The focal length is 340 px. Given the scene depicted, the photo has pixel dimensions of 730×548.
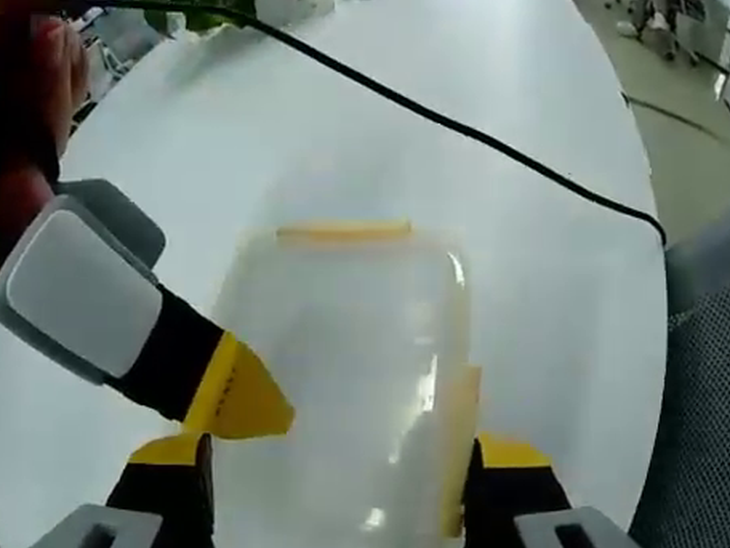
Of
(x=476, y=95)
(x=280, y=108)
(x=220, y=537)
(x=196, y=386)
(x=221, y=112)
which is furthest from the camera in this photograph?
(x=221, y=112)

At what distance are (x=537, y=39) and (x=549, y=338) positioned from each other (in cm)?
38.5

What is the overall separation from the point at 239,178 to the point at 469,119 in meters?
0.218

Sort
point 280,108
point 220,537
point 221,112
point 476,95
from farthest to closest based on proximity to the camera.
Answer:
point 221,112 → point 280,108 → point 476,95 → point 220,537

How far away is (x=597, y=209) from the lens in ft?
0.665

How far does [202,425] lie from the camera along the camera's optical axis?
6.8 cm

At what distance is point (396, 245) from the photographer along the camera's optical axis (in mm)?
226

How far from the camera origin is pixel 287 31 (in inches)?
18.33

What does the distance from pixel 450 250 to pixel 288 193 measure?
14.1 cm

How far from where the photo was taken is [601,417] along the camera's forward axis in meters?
0.146

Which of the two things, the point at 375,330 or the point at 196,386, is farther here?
the point at 375,330

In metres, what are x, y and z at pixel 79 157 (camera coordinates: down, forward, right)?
(-0.264, 0.516, -0.628)

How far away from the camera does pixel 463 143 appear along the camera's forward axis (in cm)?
25.5

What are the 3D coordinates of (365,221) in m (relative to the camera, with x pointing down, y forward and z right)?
(-0.037, 0.240, 0.001)

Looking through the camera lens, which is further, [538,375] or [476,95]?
[476,95]

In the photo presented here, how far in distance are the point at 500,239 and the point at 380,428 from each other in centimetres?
13.9

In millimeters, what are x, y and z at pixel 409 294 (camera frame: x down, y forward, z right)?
(12, 208, 27)

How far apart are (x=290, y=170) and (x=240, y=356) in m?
0.238

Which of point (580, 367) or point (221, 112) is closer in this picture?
point (580, 367)

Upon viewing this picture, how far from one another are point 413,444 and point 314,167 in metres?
0.225

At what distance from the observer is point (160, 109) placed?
0.453m

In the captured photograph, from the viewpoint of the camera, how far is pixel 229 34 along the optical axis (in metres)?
0.561

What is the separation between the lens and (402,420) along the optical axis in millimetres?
174
